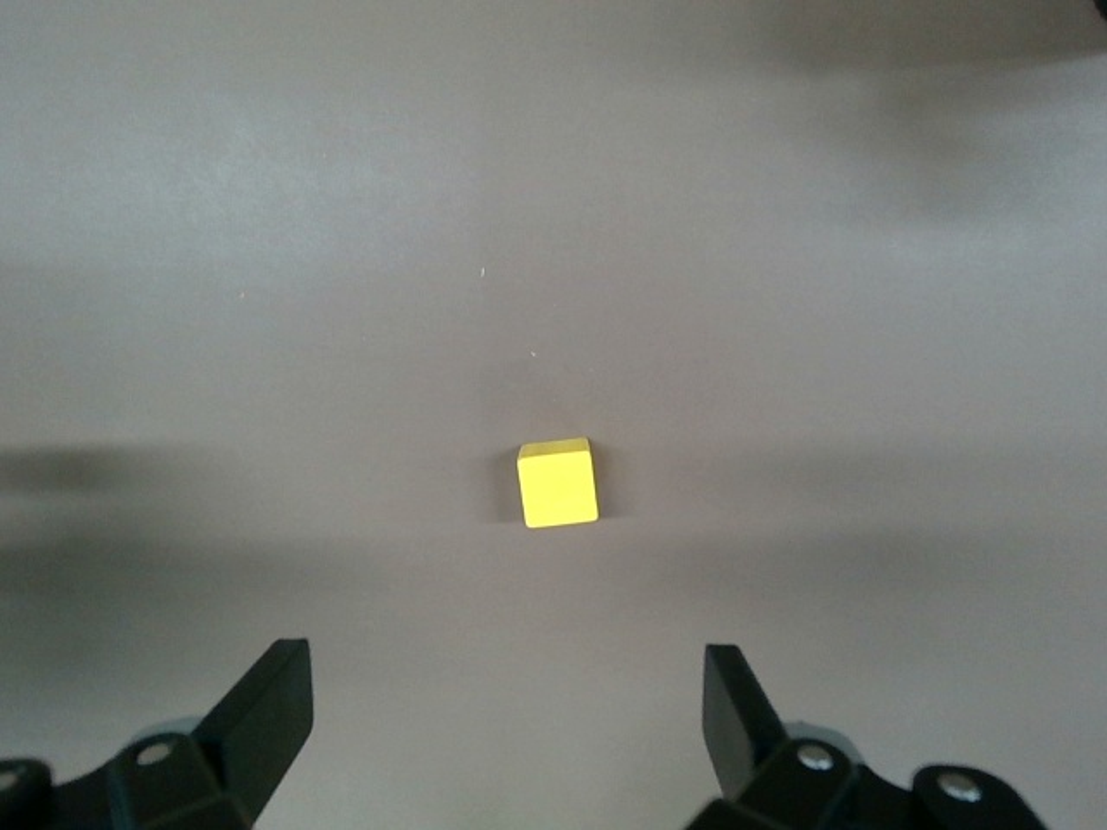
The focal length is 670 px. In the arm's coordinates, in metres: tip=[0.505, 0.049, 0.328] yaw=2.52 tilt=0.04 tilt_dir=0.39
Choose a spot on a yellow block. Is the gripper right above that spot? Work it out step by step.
Yellow block: at (556, 467)
Spot straight below the gripper: (547, 433)
Error right in the image ≈ 0.007 m
Error up in the image ≈ -0.013 m
Image right, in the arm's axes = (cos(yaw), sin(yaw)) = (cos(2.52), sin(2.52)) = (-0.813, 0.582)
Image up, in the arm's axes = (-sin(yaw), cos(yaw)) = (-0.582, -0.813)
Move = error right × image right + error up × image up = 0.007 × (-0.813, 0.582) + (-0.013) × (-0.582, -0.813) = (0.002, 0.015) m
Goal = tip + move = (0.505, 0.049) + (0.002, 0.015) = (0.507, 0.064) m
Length of the move = √(0.002² + 0.015²) = 0.015 m
Lined up (within 0.02 m)? 0.015 < 0.02, so yes
